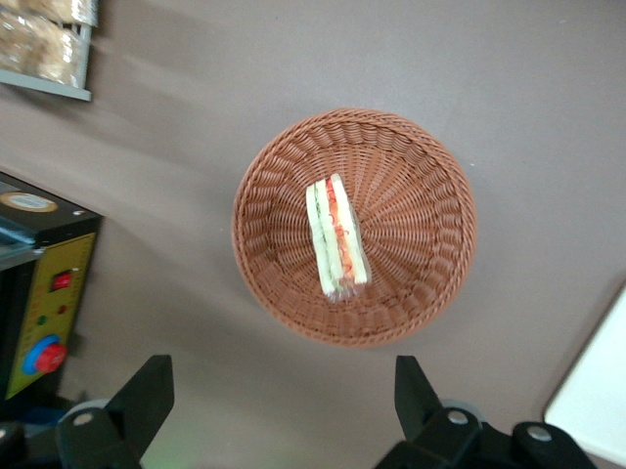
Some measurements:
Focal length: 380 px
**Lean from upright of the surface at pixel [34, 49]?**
59 deg.

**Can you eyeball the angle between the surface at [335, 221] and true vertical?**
44 deg.

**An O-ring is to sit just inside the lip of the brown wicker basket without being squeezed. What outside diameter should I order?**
273 mm.

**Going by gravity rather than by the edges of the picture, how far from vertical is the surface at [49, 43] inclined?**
83 deg.

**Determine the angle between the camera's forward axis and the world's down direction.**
14 deg.

